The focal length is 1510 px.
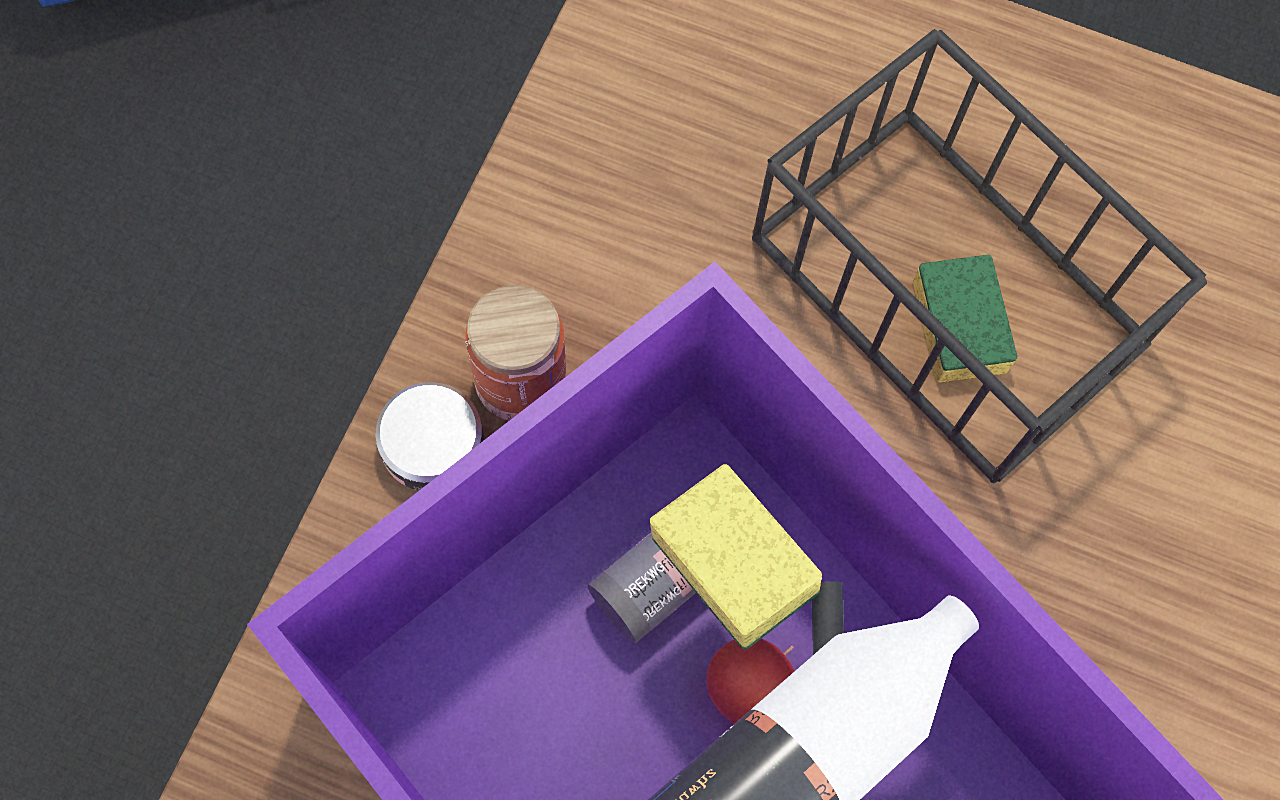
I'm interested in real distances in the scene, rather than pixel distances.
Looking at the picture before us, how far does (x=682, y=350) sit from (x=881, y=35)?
438 millimetres

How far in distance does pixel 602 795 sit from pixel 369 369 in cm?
118.2

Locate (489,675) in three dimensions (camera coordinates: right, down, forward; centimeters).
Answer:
(-11.7, 21.4, 117.6)

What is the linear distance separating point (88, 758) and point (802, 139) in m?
1.377

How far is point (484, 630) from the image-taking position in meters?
1.188

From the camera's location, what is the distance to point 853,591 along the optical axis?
1.206 metres

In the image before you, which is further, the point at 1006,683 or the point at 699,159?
the point at 699,159

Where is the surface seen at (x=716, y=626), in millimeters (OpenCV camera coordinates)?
(60, 179, 1194)

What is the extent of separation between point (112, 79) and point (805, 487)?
163.1 centimetres

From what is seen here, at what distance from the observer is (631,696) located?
117.3 cm

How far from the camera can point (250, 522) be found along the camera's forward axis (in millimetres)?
2133

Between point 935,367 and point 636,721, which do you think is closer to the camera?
point 636,721

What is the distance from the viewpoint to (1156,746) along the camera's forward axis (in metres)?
0.955

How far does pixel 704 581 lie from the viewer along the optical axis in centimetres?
101.5

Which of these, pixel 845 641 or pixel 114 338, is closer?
pixel 845 641

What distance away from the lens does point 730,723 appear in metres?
1.168

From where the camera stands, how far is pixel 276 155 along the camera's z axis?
2.333m
